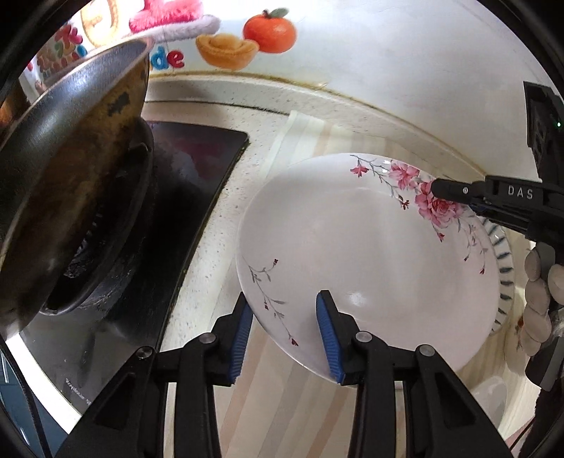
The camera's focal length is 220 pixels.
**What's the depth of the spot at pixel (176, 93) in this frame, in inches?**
11.4 inches or so.

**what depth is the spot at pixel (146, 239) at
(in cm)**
That's 18.9 centimeters.

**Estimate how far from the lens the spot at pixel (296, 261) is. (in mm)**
153 millimeters or so.

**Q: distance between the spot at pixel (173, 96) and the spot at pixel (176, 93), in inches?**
Just about 0.3 inches.

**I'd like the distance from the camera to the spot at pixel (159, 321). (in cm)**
Depth: 16.4 centimeters.

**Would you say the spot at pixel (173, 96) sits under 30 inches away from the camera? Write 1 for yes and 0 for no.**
1

